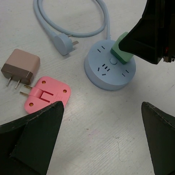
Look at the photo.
On which side, left or right, of the fingers is the brown plug located at column 21, row 65?
A) left
B) right
Answer: A
What about the pink plug located at column 48, row 94, within 7 cm of the jaw tips?
A) No
B) Yes
Answer: A
By how much should the gripper move forward to bring its tips level with the brown plug located at column 21, row 65?
A) 8.1 cm
B) 3.8 cm
Answer: A
